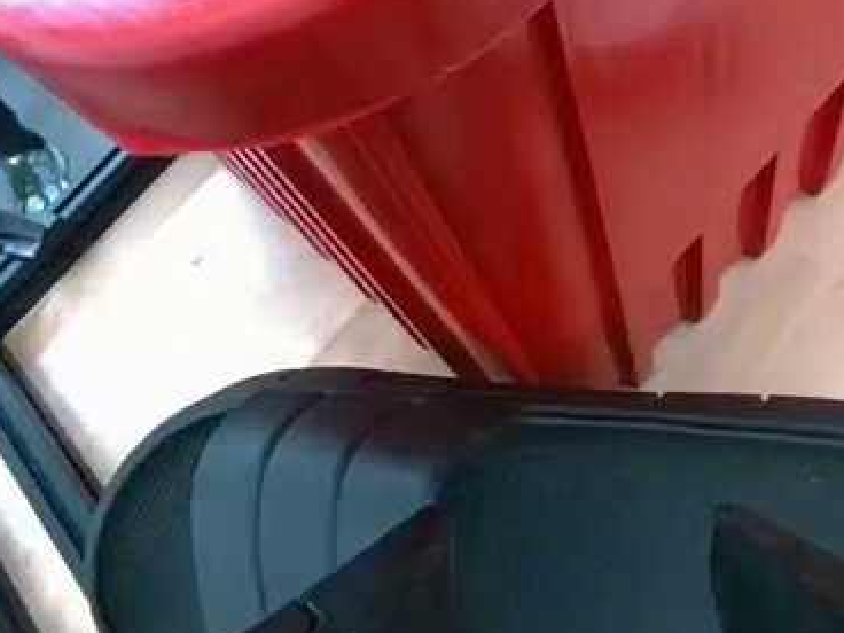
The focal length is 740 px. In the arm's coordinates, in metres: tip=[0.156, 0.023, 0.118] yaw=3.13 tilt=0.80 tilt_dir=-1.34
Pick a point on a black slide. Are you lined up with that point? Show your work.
Black slide: at (579, 482)
Spot straight below the gripper: (613, 612)
Offset right in the image ~ -0.004 m
Offset up in the image ~ 0.027 m
Image right, in the arm's axes = (cos(yaw), sin(yaw)) = (cos(3.13), sin(3.13)) = (-1.000, 0.012)
Image up, in the arm's axes = (-sin(yaw), cos(yaw)) = (-0.012, -1.000)
Move = offset right * image right + offset up * image up = -0.004 * (-1.000, 0.012) + 0.027 * (-0.012, -1.000) = (0.004, -0.027) m
Target = tip + move = (0.156, 0.023) + (0.004, -0.027) = (0.160, -0.004) m
Distance to move = sqrt(0.004**2 + (-0.027)**2) = 0.027 m
Lined up (within 0.02 m)? 0.027 >= 0.02, so no
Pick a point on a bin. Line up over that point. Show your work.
Bin: at (533, 145)
Spot straight below the gripper: (613, 612)
Offset right in the image ~ 0.000 m
Offset up in the image ~ 0.064 m
Image right, in the arm's axes = (cos(yaw), sin(yaw)) = (cos(3.13), sin(3.13)) = (-1.000, 0.012)
Image up, in the arm's axes = (-sin(yaw), cos(yaw)) = (-0.012, -1.000)
Move = offset right * image right + offset up * image up = 0.000 * (-1.000, 0.012) + 0.064 * (-0.012, -1.000) = (-0.001, -0.064) m
Target = tip + move = (0.156, 0.023) + (-0.001, -0.064) = (0.155, -0.041) m
Distance to move = sqrt((-0.001)**2 + (-0.064)**2) = 0.064 m
Lined up already (within 0.02 m)? 0.064 >= 0.02, so no
